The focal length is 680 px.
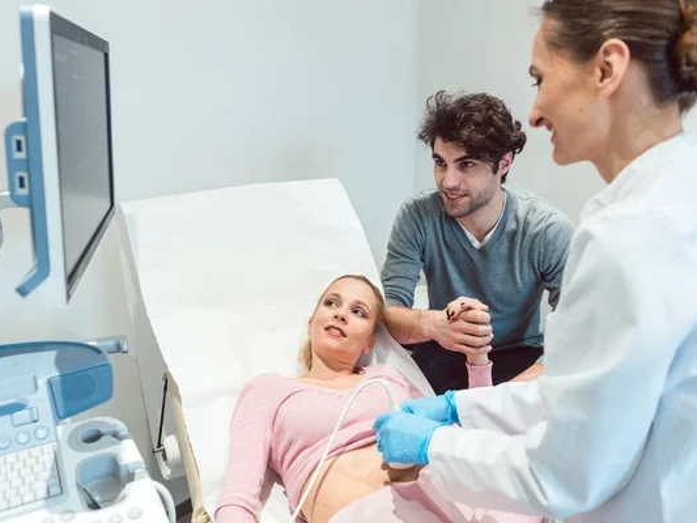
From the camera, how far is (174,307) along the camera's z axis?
1629 mm

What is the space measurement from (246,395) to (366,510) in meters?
0.39

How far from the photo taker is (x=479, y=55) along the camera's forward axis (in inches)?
86.7

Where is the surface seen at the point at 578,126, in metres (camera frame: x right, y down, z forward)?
(0.30, -0.18, 0.89)

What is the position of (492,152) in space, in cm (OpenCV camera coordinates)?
(36, -27, 171)

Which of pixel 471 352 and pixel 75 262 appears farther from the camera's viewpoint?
pixel 471 352

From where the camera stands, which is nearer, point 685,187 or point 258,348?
point 685,187

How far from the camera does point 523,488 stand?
2.87 feet

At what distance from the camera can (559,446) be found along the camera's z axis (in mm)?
825

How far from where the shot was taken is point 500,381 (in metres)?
1.83

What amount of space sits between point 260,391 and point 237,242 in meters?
0.45

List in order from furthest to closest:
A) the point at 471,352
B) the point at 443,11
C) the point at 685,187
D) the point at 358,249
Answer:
the point at 443,11 → the point at 358,249 → the point at 471,352 → the point at 685,187

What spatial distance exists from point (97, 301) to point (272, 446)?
2.25 feet

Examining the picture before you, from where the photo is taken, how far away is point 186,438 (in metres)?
1.48

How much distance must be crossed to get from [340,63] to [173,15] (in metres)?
0.59

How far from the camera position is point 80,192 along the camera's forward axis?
1052 millimetres

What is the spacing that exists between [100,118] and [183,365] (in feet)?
1.95

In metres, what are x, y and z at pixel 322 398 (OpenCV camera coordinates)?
(-0.06, 0.29, 1.46)

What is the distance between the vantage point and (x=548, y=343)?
0.88 m

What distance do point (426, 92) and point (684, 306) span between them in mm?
1755

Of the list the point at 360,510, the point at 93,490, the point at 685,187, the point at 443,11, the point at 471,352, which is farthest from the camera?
the point at 443,11

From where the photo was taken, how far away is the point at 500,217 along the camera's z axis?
1.76 metres
